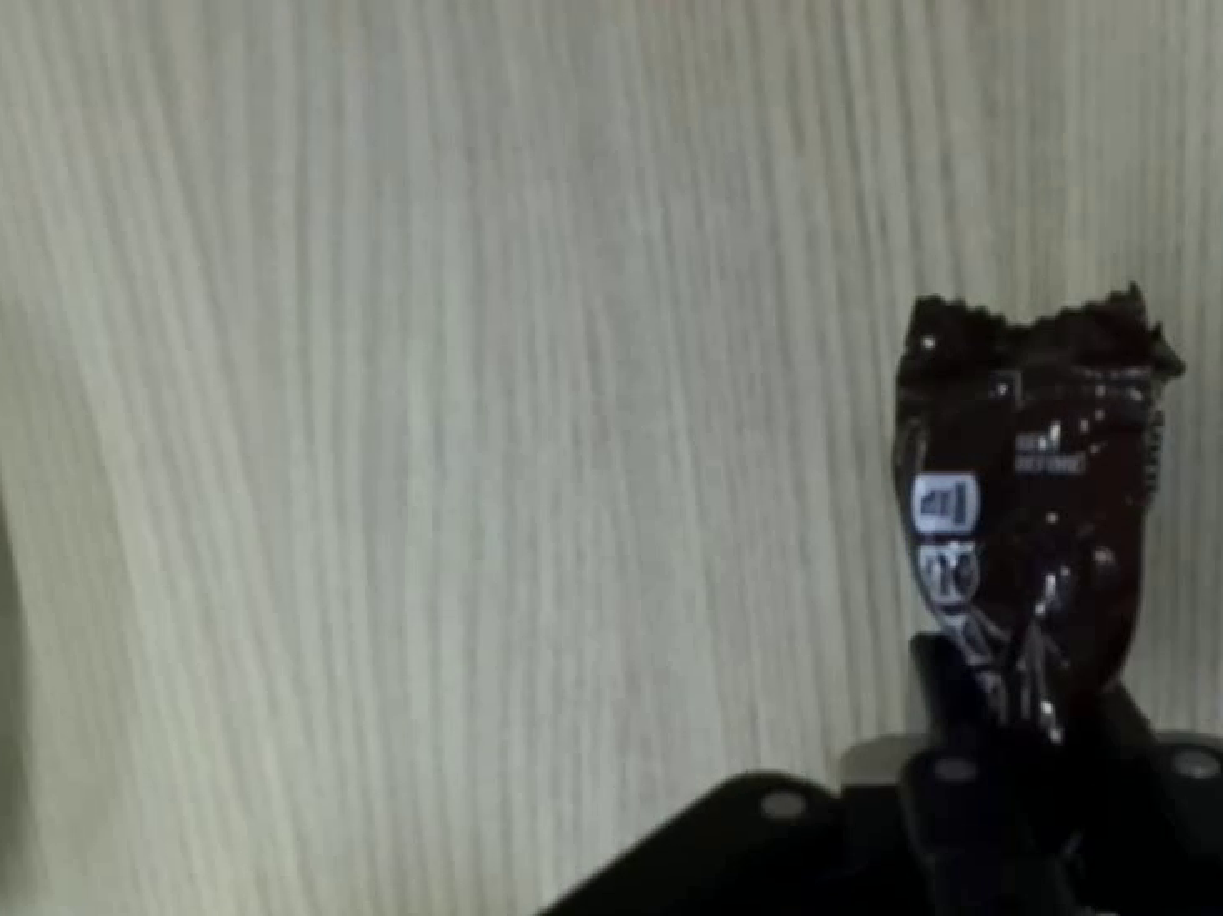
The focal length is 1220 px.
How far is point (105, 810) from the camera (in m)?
0.27
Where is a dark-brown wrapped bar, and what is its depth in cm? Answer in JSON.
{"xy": [1035, 498], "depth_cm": 13.5}
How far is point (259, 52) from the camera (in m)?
0.22
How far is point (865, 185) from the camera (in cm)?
20.3
